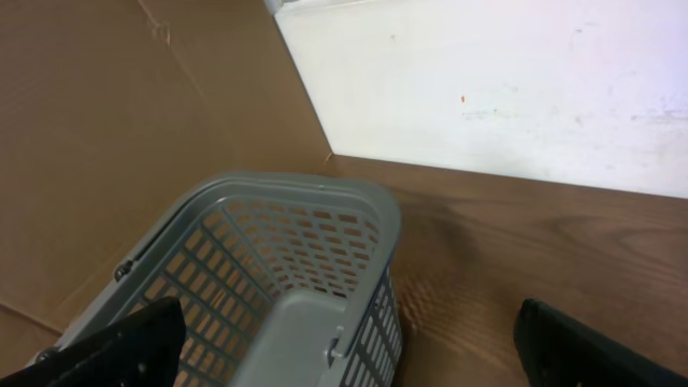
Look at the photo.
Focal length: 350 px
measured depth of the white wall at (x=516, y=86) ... 549 mm
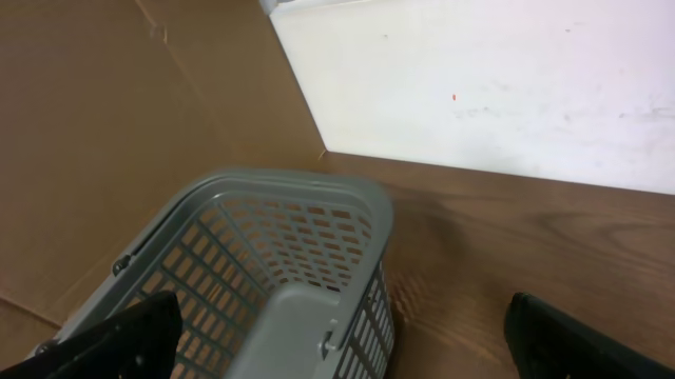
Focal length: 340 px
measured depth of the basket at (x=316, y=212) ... 430 mm
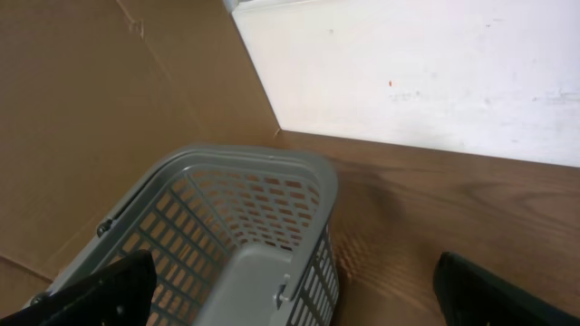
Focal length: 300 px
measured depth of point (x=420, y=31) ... 504 mm
